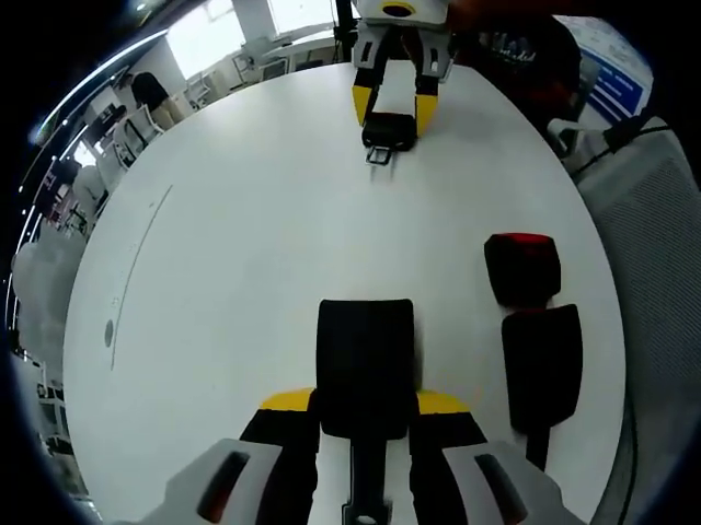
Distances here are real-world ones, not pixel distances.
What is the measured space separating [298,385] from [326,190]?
161mm

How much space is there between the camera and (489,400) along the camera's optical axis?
118 millimetres

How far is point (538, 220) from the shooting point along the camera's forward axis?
163 millimetres

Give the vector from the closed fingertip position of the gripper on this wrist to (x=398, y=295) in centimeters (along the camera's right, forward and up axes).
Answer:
(2.2, 3.7, 4.7)

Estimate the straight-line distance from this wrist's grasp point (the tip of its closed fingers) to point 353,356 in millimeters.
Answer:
24

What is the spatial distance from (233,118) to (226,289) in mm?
371

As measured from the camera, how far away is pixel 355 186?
0.640 feet

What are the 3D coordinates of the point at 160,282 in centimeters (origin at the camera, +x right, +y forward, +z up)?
(-21.9, 18.5, -0.5)

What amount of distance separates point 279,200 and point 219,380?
165 millimetres

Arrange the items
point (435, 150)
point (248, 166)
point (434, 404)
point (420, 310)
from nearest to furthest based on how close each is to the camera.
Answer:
1. point (434, 404)
2. point (420, 310)
3. point (435, 150)
4. point (248, 166)

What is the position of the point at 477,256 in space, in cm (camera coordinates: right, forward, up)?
(8.7, 15.7, 1.6)

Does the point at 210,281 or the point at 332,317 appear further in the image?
the point at 210,281

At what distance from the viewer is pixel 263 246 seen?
0.182 metres

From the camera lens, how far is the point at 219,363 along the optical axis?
147 mm

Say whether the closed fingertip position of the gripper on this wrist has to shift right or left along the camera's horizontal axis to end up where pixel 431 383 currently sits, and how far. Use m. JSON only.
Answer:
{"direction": "right", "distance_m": 0.041}

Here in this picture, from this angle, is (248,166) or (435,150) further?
(248,166)

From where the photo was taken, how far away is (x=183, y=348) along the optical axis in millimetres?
154

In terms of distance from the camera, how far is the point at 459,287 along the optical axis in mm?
150

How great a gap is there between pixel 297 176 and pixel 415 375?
0.204 meters

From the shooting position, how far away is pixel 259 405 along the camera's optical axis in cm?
13.3

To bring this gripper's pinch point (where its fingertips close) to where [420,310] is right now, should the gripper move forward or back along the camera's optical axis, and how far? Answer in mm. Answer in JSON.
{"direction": "forward", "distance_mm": 32}

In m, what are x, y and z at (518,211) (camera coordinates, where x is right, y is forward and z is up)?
(0.144, 0.168, 0.060)

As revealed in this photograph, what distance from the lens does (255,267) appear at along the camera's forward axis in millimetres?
174

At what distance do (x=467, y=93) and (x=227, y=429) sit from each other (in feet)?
1.753

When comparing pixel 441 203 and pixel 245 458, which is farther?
pixel 441 203

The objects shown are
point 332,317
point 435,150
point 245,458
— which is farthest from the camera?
point 435,150

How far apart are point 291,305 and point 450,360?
0.113m
